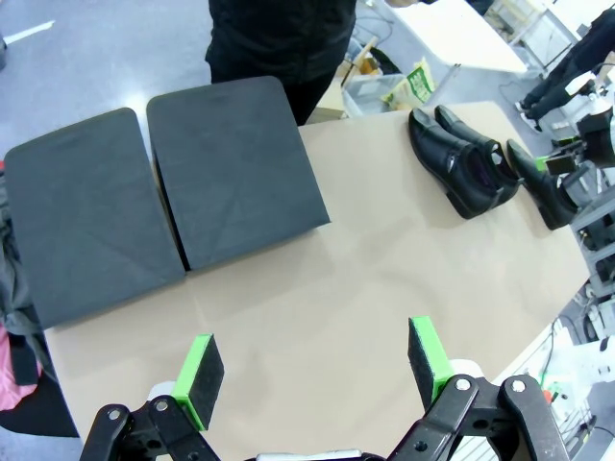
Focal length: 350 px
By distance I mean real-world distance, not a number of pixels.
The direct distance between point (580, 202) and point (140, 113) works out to 3.399 meters.
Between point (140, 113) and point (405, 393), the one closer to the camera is point (405, 393).
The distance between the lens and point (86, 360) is 0.394 meters.
